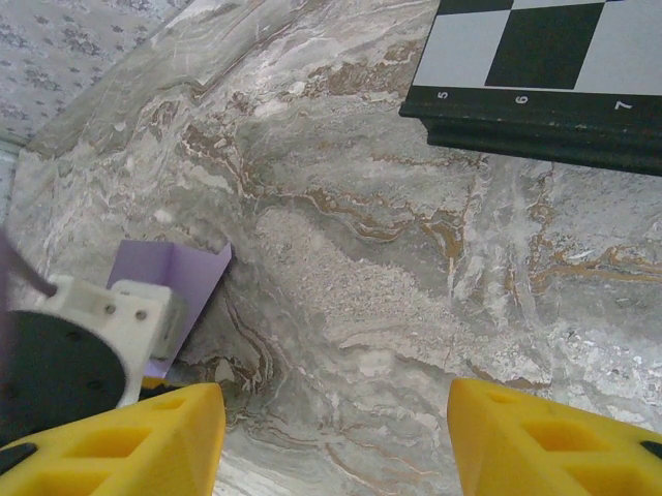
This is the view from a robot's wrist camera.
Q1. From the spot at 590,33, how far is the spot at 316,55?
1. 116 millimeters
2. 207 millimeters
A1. 2.

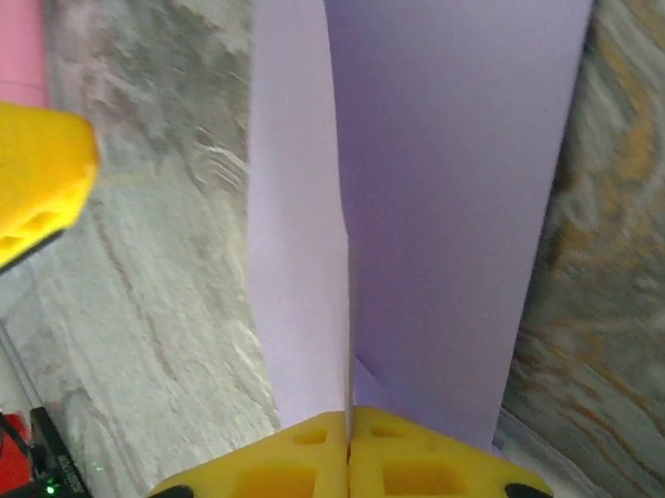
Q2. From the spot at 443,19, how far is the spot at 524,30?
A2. 18 millimeters

